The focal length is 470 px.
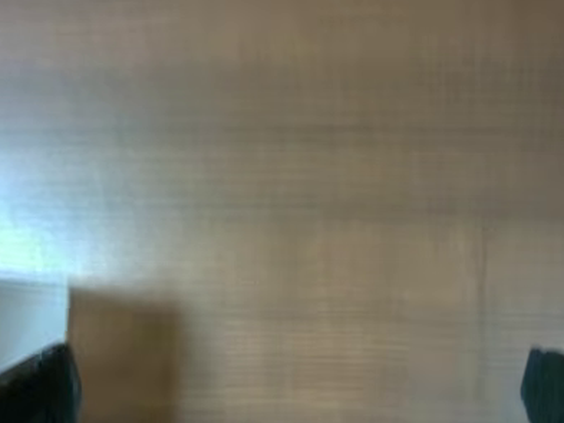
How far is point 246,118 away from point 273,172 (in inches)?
1.55

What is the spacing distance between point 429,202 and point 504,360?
0.302ft

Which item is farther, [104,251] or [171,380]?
[104,251]

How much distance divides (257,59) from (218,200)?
3.69 inches

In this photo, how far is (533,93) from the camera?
0.882 feet

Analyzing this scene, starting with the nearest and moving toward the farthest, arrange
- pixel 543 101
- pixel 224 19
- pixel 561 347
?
1. pixel 561 347
2. pixel 543 101
3. pixel 224 19

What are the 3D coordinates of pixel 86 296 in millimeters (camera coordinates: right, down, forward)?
(-109, 47, 271)

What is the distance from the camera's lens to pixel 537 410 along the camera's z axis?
0.089 metres

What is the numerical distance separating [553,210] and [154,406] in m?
0.243

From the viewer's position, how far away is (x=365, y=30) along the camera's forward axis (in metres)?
0.290

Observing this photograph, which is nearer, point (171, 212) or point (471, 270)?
point (471, 270)

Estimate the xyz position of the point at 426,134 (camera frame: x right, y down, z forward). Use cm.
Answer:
(8.6, -4.6, 27.1)

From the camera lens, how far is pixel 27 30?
316 millimetres

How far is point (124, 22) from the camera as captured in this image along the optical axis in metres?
0.310

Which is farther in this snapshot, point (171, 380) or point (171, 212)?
point (171, 212)

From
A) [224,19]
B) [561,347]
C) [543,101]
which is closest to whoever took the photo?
[561,347]

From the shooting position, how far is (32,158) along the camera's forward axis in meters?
0.294

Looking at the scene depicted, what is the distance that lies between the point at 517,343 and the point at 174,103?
0.241 m

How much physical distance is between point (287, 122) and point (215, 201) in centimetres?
6.4

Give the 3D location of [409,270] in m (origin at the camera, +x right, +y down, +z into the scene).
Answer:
(0.071, 0.032, 0.254)

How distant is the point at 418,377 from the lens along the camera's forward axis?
0.241 meters

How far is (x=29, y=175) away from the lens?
0.292 metres

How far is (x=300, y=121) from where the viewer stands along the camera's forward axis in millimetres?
281
